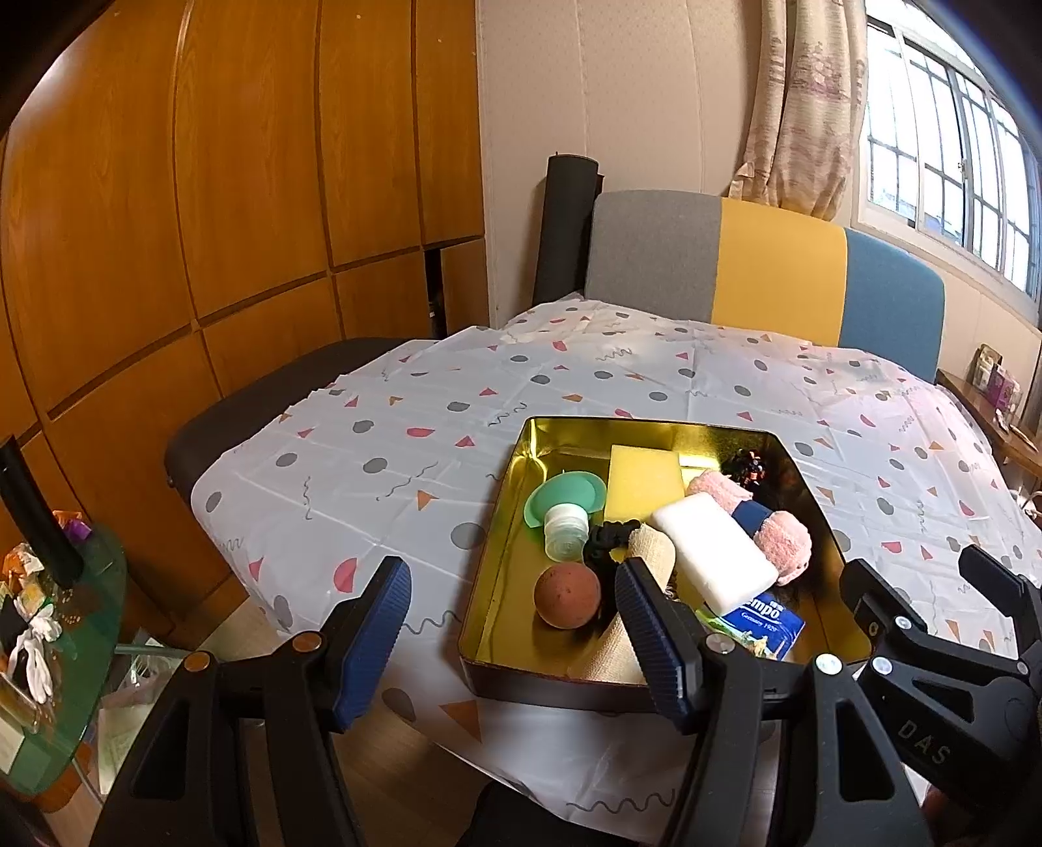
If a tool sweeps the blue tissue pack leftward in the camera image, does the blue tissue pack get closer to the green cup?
yes
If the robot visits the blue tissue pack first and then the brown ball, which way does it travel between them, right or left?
left
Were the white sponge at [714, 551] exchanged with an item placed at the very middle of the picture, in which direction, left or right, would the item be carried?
right
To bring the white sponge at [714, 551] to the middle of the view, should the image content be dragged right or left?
left
